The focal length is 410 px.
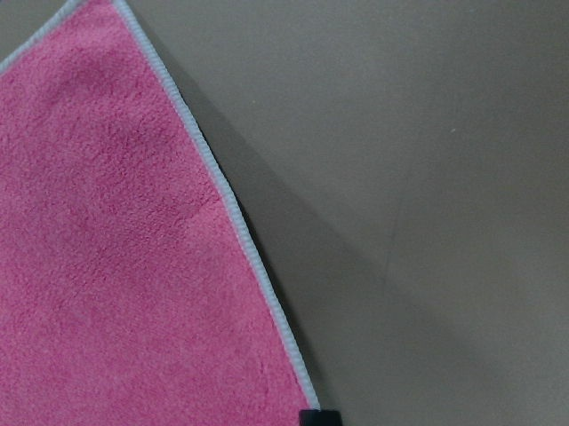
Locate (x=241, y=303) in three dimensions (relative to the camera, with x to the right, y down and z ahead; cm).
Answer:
(-2.1, 4.6, 20.3)

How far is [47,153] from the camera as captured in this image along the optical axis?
222 mm

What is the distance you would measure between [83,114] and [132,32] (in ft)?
0.163

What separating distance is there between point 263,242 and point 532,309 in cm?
12.6

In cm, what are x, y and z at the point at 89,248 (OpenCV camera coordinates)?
(-10.5, 2.0, 22.1)

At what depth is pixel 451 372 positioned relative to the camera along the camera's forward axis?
192mm

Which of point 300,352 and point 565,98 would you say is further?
point 300,352

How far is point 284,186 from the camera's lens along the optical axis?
0.200 meters

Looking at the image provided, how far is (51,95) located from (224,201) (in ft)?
0.367

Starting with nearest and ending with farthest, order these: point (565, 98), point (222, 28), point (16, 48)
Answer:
point (565, 98) → point (222, 28) → point (16, 48)

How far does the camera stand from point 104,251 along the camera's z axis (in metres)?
0.219

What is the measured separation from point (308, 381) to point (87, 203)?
14.6 cm

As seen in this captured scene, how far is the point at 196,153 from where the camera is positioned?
8.06 inches

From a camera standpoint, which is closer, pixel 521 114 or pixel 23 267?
pixel 521 114

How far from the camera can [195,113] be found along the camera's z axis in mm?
206

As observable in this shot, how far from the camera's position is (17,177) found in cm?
22.8

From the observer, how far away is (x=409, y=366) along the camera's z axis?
0.195 meters

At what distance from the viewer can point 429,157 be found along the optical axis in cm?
18.6

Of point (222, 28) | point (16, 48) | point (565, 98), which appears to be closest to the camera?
point (565, 98)

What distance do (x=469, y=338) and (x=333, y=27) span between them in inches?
6.18

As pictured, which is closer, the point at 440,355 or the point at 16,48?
the point at 440,355

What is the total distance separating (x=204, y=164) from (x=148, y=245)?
5.1cm

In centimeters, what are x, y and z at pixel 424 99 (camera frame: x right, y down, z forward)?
(6.3, -5.0, 18.4)
